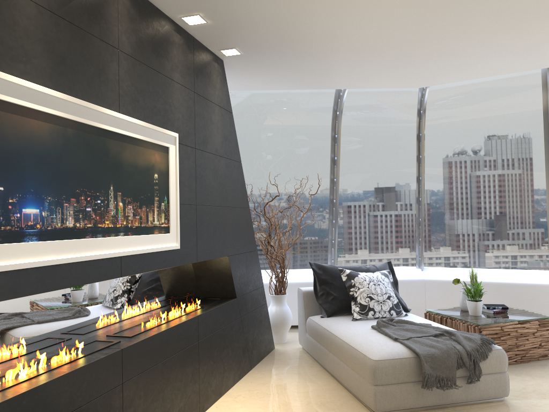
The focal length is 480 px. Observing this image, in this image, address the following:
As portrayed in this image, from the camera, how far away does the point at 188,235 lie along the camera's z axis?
3501 millimetres

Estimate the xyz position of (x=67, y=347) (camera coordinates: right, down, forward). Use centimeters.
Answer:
(-109, 74, 250)

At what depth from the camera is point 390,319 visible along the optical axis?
4413 mm

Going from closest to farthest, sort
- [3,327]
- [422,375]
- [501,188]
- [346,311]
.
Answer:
[3,327]
[422,375]
[346,311]
[501,188]

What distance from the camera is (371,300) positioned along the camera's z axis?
4.79 metres

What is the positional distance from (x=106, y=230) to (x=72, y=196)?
1.04ft

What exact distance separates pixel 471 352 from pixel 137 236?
262cm

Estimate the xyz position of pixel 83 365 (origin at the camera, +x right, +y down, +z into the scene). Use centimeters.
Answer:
(-96, 80, 239)

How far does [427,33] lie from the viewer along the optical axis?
3.72 metres

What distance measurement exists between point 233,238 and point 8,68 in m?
2.61

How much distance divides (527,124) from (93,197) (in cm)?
537

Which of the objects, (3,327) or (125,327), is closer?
(3,327)

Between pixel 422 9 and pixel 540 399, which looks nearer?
pixel 422 9

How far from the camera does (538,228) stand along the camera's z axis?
6108 millimetres

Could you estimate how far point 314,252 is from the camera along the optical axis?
688 cm

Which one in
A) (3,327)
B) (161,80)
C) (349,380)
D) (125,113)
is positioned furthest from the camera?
(349,380)

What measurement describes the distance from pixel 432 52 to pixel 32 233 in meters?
3.52

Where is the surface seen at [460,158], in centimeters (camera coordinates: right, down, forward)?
(248, -63, 633)

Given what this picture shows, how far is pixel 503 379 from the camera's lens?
3.73 m

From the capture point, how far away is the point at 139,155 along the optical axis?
114 inches

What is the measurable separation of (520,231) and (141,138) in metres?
5.27

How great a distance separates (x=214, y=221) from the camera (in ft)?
13.0

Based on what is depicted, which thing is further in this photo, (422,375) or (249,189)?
(249,189)
